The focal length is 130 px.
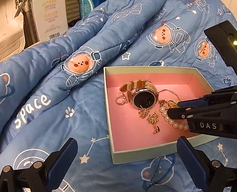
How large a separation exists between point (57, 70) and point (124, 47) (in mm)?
148

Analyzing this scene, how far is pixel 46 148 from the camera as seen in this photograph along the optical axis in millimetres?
142

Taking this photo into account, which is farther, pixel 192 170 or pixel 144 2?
pixel 144 2

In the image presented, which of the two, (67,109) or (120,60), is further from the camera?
(120,60)

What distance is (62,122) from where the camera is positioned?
179 millimetres

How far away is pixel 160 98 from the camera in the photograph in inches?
9.34

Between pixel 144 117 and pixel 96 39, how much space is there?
17.4 centimetres

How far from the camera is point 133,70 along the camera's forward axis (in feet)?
0.754

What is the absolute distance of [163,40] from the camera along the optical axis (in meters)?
0.265

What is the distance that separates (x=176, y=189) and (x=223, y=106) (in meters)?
0.122

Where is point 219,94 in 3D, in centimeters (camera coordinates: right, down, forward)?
(14.4, -0.4, 14.1)

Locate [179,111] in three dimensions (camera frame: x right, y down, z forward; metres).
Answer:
(0.086, 0.021, 0.165)

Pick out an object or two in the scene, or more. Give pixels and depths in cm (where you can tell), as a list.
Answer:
- watch [142,94]: 19.9 cm
- pearl bracelet [172,121]
- cream baby chair [0,17]
- tall white carton [49,3]
- small ring [120,99]
- blue space-bear quilt [44,94]: 17.5 cm

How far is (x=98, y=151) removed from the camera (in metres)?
0.157

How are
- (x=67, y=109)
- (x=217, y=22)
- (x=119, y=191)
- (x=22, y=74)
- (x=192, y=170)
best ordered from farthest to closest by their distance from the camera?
1. (x=217, y=22)
2. (x=67, y=109)
3. (x=22, y=74)
4. (x=119, y=191)
5. (x=192, y=170)

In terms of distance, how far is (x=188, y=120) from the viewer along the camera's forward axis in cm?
11.9

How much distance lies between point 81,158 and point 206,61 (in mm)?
394

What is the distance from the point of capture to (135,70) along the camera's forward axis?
230mm
